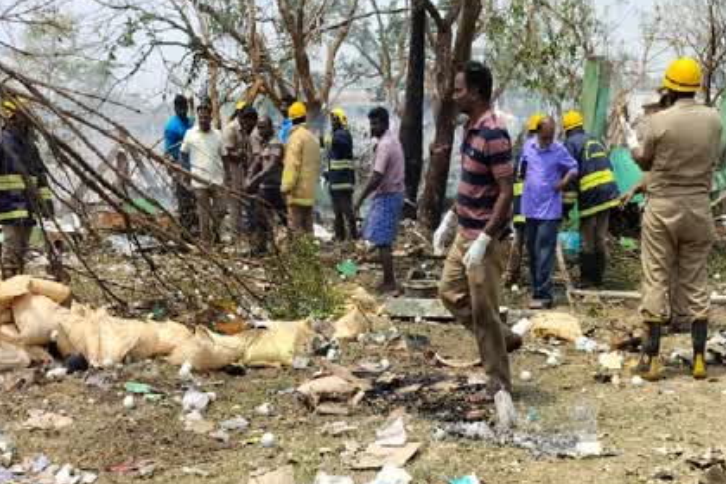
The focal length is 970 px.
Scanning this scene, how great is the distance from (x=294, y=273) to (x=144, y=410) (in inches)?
87.7

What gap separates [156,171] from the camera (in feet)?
15.6

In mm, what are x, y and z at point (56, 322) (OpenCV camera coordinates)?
(-1825, 486, 5892)

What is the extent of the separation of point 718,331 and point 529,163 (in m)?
1.95

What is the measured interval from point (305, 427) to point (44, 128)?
1803mm

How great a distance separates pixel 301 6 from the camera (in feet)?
39.3

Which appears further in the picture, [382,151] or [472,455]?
[382,151]

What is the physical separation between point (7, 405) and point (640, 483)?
3.28m

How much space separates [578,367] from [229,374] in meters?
2.10

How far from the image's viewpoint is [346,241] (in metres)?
10.8

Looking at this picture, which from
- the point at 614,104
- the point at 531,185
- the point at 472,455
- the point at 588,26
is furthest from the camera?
the point at 588,26

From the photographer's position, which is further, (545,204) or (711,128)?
(545,204)

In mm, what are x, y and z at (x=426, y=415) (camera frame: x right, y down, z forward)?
(310, 852, 4688)

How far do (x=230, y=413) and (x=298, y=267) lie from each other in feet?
7.32

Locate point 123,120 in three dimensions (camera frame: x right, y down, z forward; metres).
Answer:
(-1.31, -0.66, 5.49)

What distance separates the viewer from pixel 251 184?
9782 millimetres

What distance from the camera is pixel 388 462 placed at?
13.2ft

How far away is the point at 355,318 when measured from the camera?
667 centimetres

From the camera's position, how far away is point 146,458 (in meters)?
4.33

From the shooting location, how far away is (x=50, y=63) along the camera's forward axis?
5206 millimetres

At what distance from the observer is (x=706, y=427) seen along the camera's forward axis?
4.43 metres

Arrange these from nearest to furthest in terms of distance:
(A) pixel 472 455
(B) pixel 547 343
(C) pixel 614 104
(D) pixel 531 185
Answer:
1. (A) pixel 472 455
2. (B) pixel 547 343
3. (D) pixel 531 185
4. (C) pixel 614 104

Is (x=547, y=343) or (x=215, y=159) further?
(x=215, y=159)
